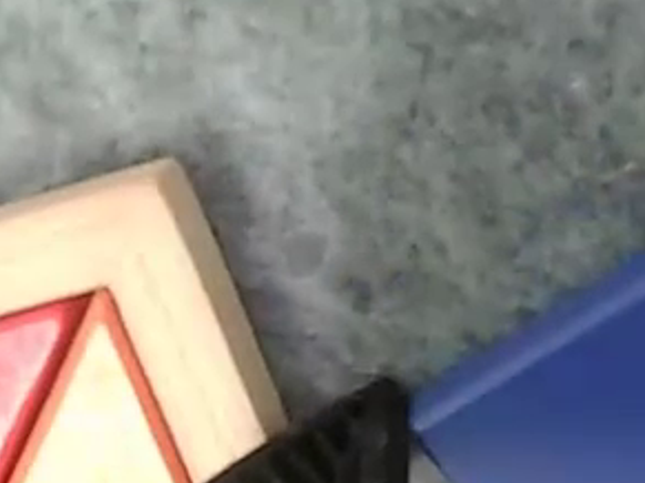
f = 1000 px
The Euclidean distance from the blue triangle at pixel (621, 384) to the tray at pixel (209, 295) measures 2.0 inches.
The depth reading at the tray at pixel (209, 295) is 5.0 inches.
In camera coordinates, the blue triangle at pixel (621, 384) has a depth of 4.7 inches.
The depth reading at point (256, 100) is 5.0 inches.
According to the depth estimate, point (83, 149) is 5.3 inches from the camera.
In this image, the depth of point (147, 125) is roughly 5.1 inches.
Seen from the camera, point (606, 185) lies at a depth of 4.8 inches.
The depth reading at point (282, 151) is 5.0 inches.
